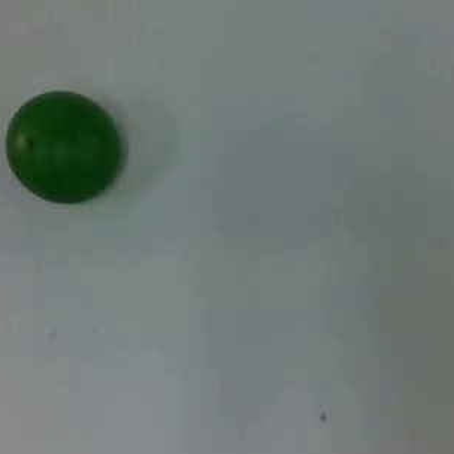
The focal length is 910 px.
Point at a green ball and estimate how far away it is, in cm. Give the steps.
Location: (66, 153)
Endpoints: (37, 96), (89, 199)
Size in the image = √((89 - 37)² + (199 - 96)²) = 115 px
Actual size ≈ 4.4 cm
Distance from the camera = focal length × actual size / size in the image = 910 × 4.4 / 115 = 34.8 cm
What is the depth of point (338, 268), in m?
0.37
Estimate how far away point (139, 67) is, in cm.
39.7
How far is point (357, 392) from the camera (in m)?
0.36
